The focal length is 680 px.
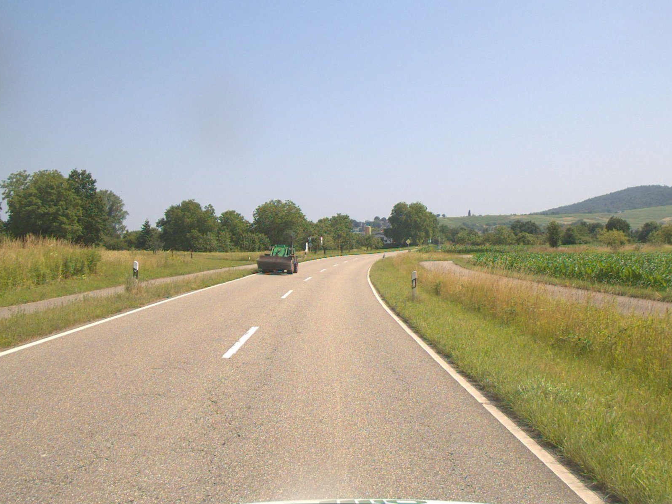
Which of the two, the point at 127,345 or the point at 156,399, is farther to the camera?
the point at 127,345

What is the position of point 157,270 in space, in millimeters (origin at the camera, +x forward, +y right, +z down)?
(39515, -10390, 1014)

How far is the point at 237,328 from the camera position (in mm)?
13433

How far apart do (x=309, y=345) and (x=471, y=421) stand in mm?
5166

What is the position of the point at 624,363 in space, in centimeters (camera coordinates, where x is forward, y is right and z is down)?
(872, 370, 136)

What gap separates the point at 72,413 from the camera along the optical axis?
6215 mm

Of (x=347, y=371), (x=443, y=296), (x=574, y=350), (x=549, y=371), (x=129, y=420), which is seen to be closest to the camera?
(x=129, y=420)

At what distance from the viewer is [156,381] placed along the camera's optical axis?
7946 mm

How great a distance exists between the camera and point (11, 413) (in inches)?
247

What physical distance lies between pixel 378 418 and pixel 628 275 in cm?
2031

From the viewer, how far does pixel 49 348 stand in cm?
1009

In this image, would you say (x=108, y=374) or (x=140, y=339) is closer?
(x=108, y=374)

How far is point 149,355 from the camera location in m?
9.79

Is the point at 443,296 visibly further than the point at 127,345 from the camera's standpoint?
Yes

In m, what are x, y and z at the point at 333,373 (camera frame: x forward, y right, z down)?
(8.80, -0.03, 1.50)

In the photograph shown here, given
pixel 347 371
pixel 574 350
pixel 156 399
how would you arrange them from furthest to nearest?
pixel 574 350, pixel 347 371, pixel 156 399

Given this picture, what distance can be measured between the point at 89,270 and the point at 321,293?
1109 cm

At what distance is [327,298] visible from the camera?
72.1 ft

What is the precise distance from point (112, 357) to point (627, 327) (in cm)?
722

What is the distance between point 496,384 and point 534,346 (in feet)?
11.3

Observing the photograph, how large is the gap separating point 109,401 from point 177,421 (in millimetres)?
1161

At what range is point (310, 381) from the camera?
26.7 feet

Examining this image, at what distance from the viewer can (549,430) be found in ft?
18.9
